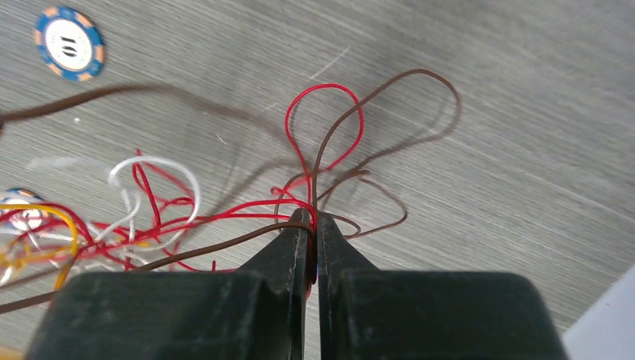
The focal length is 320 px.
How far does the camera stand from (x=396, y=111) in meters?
0.192

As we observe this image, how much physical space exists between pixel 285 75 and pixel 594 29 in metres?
0.166

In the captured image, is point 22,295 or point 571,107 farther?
point 22,295

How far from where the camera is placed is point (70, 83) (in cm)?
20.0

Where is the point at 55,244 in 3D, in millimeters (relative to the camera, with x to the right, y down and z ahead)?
(-201, 48, 244)

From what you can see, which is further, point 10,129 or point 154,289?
point 10,129

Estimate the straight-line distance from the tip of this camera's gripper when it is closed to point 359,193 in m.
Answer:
0.070

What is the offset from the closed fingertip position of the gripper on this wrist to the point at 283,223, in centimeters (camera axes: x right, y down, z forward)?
(-1.1, -0.1, -2.6)

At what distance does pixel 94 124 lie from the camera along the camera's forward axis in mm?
209

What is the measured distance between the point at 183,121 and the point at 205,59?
0.136 ft

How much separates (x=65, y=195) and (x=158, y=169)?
7.7 cm

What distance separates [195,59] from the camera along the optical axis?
0.189 metres

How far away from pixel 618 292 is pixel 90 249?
0.384 m

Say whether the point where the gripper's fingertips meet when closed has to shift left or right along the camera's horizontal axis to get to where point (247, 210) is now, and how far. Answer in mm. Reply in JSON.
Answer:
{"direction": "left", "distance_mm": 46}

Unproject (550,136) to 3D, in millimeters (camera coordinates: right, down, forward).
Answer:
(137, -26, 190)

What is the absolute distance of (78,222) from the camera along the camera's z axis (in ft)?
0.775

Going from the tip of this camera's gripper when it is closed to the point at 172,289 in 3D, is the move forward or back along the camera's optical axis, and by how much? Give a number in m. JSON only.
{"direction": "back", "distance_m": 0.116}

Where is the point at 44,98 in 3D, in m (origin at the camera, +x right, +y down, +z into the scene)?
(-0.176, -0.053, 0.205)

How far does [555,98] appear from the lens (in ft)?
0.598

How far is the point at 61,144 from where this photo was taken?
216 millimetres

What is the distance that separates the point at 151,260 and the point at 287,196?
0.390ft

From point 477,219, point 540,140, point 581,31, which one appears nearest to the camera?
point 581,31

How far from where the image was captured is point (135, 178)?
0.723 feet

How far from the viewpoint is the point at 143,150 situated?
0.213 metres

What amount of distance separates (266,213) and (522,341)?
0.200 meters

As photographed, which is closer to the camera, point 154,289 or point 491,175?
point 154,289

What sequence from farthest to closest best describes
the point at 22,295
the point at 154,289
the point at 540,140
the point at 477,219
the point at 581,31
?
the point at 22,295, the point at 477,219, the point at 540,140, the point at 581,31, the point at 154,289
